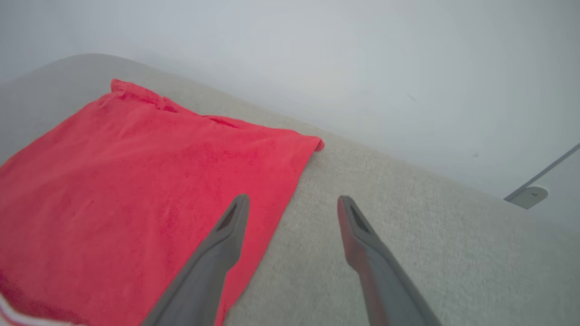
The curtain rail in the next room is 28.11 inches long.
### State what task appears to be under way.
The gripper seems to be handling a cloth, perhaps to fold or spread it, though the exact task isn't clear.

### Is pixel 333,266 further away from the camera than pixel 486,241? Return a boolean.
False

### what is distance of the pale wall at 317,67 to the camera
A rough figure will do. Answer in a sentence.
In camera coordinates, the pale wall at 317,67 has a depth of 40 centimeters.

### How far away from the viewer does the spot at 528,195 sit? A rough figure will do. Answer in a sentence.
The distance between the lens and the spot at 528,195 is 39 centimeters.

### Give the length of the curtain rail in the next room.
The curtain rail is 28.11 inches long.

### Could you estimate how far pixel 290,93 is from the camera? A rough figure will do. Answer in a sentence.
Pixel 290,93 sits 46 centimeters from the camera.

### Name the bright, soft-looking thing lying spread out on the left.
It is a piece of red cloth.

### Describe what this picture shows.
Two dark gripper fingers reach over a grey surface where a red cloth is spread out, with a pale wall behind.

